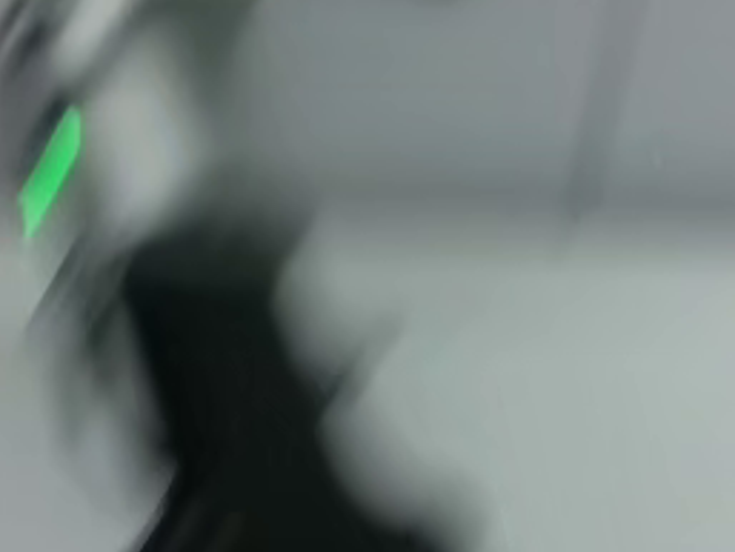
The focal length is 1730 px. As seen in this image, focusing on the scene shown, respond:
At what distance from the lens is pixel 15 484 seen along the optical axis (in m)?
0.673

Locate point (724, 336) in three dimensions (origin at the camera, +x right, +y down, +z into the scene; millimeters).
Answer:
(160, 27, 779)

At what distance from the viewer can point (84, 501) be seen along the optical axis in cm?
68.3

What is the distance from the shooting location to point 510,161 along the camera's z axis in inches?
30.63

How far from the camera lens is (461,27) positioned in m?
0.734

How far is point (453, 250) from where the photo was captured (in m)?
0.819

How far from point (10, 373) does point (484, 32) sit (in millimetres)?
247

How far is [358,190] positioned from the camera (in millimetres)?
809

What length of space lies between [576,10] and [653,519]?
214 millimetres

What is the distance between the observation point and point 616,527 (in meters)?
0.671

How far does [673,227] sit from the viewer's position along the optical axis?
0.844 metres

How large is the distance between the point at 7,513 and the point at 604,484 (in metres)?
0.235

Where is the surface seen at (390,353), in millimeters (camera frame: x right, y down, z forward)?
(10, 34, 764)

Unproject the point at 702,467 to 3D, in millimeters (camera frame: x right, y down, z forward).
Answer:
(135, 78, 702)

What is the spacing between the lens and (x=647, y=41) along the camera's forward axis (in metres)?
0.740

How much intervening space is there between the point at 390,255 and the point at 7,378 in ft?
0.631

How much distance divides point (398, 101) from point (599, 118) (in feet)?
0.289
